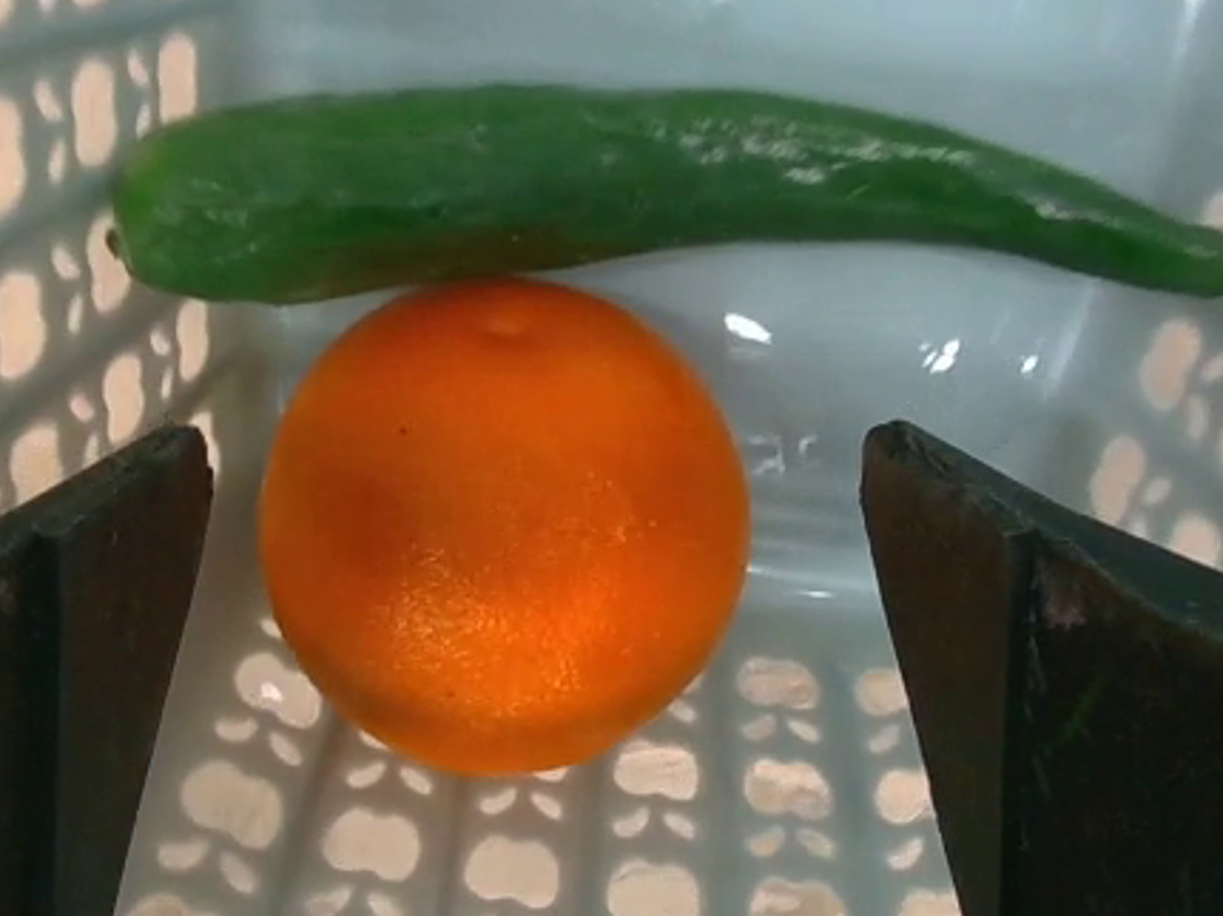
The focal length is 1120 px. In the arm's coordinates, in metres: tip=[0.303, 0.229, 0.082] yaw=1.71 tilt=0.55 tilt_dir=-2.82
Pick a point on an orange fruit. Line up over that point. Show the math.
Orange fruit: pixel (507, 507)
Where the gripper would land: (533, 443)
Offset right in the image ~ -0.003 m
Offset up in the image ~ -0.008 m
Image right, in the arm's axes = (cos(yaw), sin(yaw)) = (cos(1.71), sin(1.71)) = (-0.139, 0.990)
Image up, in the arm's axes = (-sin(yaw), cos(yaw)) = (-0.990, -0.139)
Move = offset right * image right + offset up * image up = -0.003 * (-0.139, 0.990) + (-0.008) * (-0.990, -0.139) = (0.008, -0.002) m
Target = tip + move = (0.303, 0.229) + (0.008, -0.002) = (0.311, 0.227) m
Distance to move = sqrt(0.008**2 + (-0.002)**2) = 0.008 m
Already lined up (within 0.02 m)? 0.008 < 0.02, so yes
